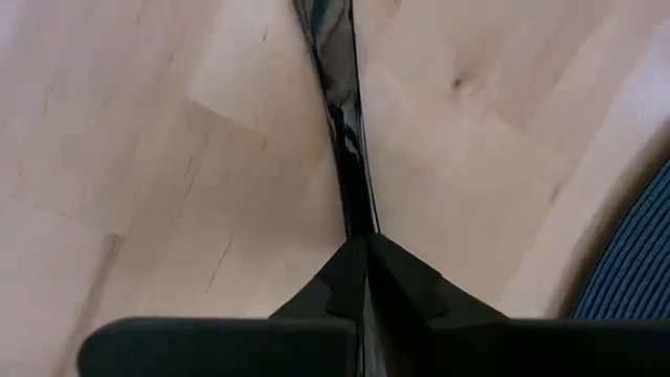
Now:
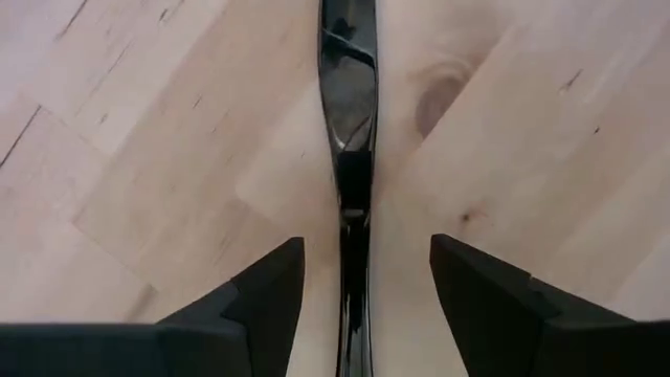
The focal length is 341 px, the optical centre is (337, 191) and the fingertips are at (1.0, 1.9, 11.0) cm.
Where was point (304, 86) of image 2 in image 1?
out of view
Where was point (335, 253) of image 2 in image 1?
[325, 145]
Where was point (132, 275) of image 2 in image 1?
[85, 227]
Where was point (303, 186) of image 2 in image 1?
[273, 75]
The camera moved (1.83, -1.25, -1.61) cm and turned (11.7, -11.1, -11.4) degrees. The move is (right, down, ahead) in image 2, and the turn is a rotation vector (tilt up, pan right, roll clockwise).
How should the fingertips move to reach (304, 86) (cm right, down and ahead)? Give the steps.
Match in image 1: out of view, so can't triangulate
Estimated depth: about 12.1 cm
Right of the camera = (x - centre x) * depth / focal length = (304 - 337) * 12.1 / 341 = -1.2 cm
Down from the camera = (y - centre y) * depth / focal length = (86 - 191) * 12.1 / 341 = -3.7 cm
Offset = (right, down, depth) - fingertips = (-1.2, -3.7, 12.1) - (1.0, 1.9, 11.0) = (-2.2, -5.6, 1.1) cm
Between the fingers? no
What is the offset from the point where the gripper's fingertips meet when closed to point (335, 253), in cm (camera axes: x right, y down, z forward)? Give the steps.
Match in image 1: (325, 145)
Lens distortion: small
Without the rotation = (325, 145) rotated by (-11.7, 11.1, 11.4) degrees = (394, 220)
Disparity in x = 394 - 335 = 59 px
Pixels from centre = 394 - 337 = 57 px
Depth = (focal length * move right - pixels from centre * move ahead) / disparity = (341 * 1.83 - 57 * (-1.61)) / 59 = (624.03 - (-91.77)) / 59 = 715.8 / 59 = 12.1 cm
Right of the camera = (x - centre x) * depth / focal length = (335 - 337) * 12.1 / 341 = -0.1 cm
Down from the camera = (y - centre y) * depth / focal length = (253 - 191) * 12.1 / 341 = 2.2 cm
Offset = (right, down, depth) - fingertips = (-0.1, 2.2, 12.1) - (1.0, 1.9, 11.0) = (-1.1, 0.3, 1.1) cm
Between the fingers? maybe
